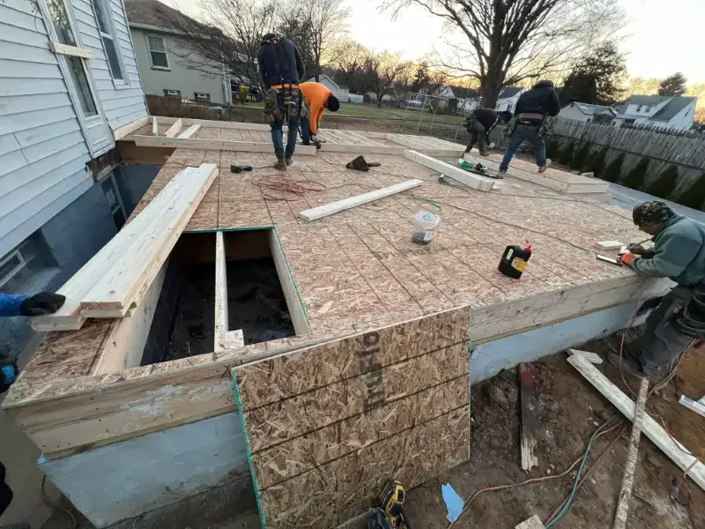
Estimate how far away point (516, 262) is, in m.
2.49
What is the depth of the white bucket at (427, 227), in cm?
293.8
